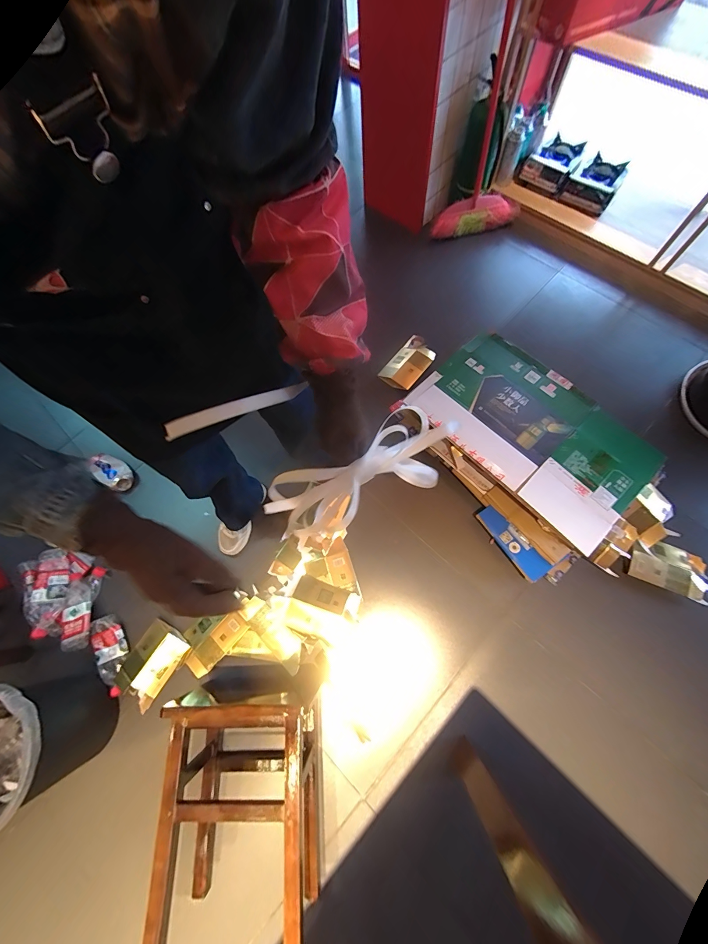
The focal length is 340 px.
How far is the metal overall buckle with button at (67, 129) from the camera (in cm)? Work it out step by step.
Opposite edges: (71, 95), (107, 184)
True size ≈ 5.1 cm
Size in the image = √((107 - 71)² + (184 - 95)²) = 96 px
Depth = focal length · true size / size in the image = 340 · 5.1 / 96 = 18.1 cm
